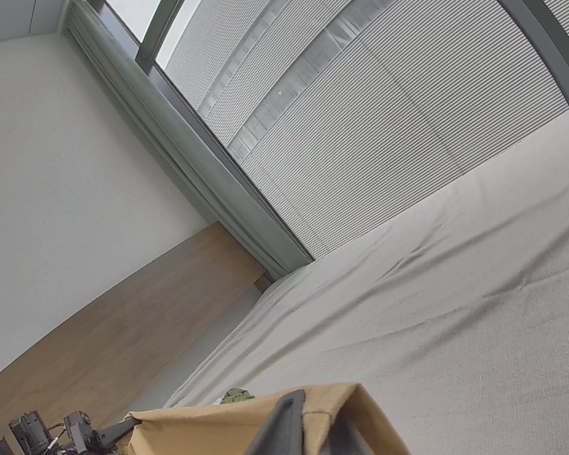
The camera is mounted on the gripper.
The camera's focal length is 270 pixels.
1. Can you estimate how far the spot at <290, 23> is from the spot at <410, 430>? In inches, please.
53
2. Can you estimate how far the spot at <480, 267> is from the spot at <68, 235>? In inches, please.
56
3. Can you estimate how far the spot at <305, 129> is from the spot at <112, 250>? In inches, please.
40
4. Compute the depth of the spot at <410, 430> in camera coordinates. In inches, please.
8
